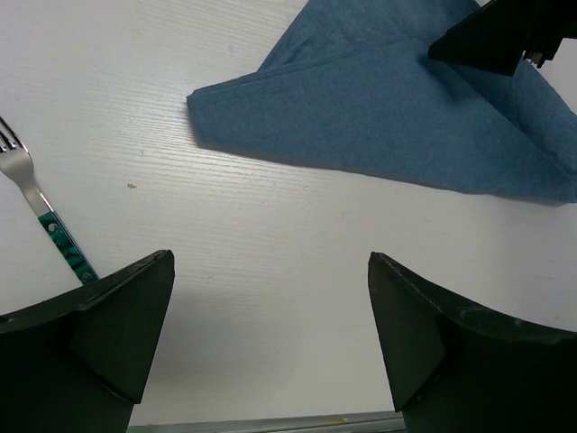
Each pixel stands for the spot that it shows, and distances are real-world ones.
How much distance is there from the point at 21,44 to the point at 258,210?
0.760 ft

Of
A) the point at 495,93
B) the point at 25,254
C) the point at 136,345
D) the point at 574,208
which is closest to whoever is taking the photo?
the point at 136,345

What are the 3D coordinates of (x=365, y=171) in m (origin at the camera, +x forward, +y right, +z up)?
(0.361, 0.086, 0.049)

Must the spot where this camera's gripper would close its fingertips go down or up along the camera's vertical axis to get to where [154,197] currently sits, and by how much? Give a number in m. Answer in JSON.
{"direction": "up", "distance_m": 0.037}

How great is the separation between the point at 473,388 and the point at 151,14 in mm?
349

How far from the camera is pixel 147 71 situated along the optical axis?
30.3 centimetres

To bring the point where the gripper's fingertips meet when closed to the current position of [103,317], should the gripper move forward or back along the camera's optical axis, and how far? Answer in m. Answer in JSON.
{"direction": "back", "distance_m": 0.056}

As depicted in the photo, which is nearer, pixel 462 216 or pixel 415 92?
pixel 415 92

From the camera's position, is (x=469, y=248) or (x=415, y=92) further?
(x=469, y=248)

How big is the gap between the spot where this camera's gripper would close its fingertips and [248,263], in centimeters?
18.7

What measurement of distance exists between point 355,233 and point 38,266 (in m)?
0.286

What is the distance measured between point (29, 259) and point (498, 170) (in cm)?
47.8

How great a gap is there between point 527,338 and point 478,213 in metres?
0.401

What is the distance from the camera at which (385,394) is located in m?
0.379

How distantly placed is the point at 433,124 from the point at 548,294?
0.272m

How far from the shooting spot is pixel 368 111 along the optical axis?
1.183 ft

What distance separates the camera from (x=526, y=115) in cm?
41.5

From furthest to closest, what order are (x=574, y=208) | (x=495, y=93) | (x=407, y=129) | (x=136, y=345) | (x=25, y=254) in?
(x=574, y=208) → (x=495, y=93) → (x=407, y=129) → (x=25, y=254) → (x=136, y=345)

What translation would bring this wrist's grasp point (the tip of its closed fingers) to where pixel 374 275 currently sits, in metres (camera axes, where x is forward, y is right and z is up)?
(-0.011, 0.042, -0.005)

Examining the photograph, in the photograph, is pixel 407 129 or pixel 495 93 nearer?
pixel 407 129

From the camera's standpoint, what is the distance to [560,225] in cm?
44.8

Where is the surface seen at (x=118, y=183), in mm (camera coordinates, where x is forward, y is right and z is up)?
(299, -138, 31)

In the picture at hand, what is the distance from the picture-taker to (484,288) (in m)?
0.415

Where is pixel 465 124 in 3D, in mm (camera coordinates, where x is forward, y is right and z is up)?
(386, 202, 105)

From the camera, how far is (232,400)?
0.331 m

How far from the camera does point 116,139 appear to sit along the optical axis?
29.8 centimetres

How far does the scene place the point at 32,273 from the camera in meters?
0.282
